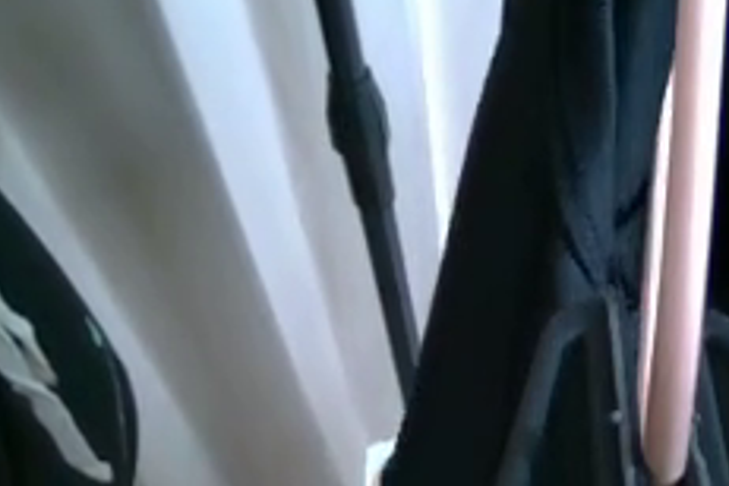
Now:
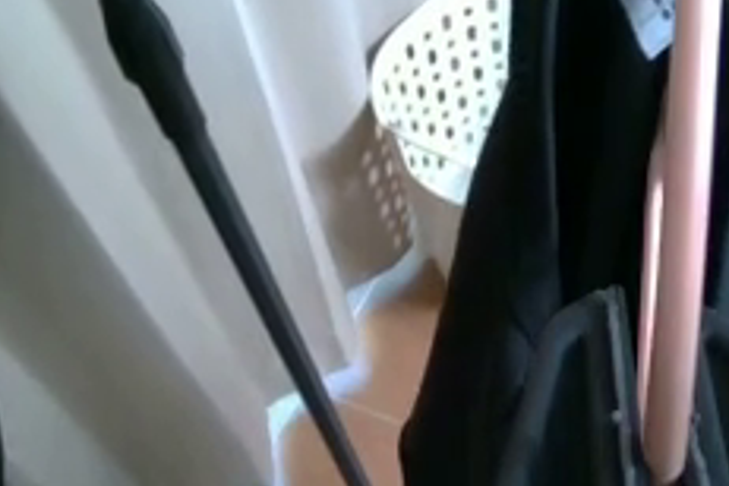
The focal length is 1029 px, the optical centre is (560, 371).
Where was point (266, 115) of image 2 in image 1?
[433, 178]
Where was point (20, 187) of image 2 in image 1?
[202, 215]
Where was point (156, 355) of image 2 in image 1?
[284, 386]
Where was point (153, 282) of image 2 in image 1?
[297, 318]
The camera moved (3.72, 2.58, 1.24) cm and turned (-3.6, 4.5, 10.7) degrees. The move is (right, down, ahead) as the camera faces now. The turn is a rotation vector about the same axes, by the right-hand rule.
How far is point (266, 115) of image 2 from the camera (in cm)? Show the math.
In image 1: (433, 178)
Lens distortion: small
Without the rotation = (433, 178) rotated by (3.6, -4.5, -10.7) degrees = (307, 143)
Shift in x = 307 - 266 = 41 px
Pixels from centre = 307 - 560 = -253 px
Depth = (focal length * move right - pixels from centre * move ahead) / shift = (1029 * 3.72 - (-253) * 1.24) / 41 = (3827.88 - (-313.72)) / 41 = 4141.6 / 41 = 101.0 cm
